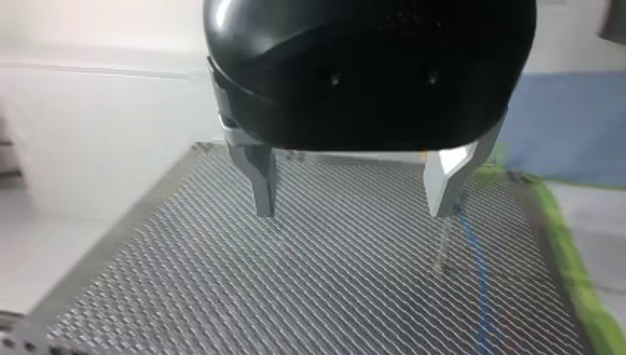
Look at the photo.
Less than 1.5 m between the lens and pixel <25, 219>? Write 1 for yes and 0 for no. 0
What is the Euclidean distance between pixel <6, 191> and pixel <152, 268>? In metres, please. 1.98 m
Distance of pixel <545, 178> from the lens? In metres, please. 1.06 m
In this image, is pixel <182, 136> over 0.8 m away from the camera? Write 1 for yes and 0 for no. 1
What's the depth to pixel <55, 269>? In metres, please. 1.76 m
From the camera, how far is pixel <567, 184>? In metres, please. 1.04 m
